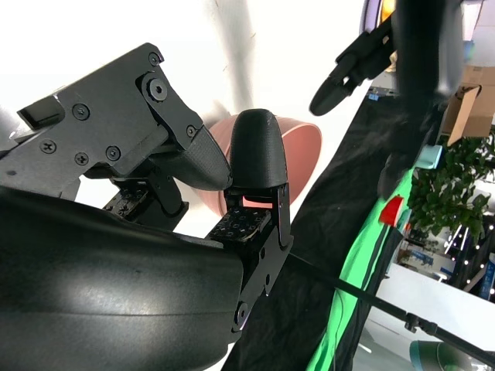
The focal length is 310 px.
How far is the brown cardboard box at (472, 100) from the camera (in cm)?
143.5
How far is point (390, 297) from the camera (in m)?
1.756
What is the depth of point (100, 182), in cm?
24.3
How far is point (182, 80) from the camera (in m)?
0.282
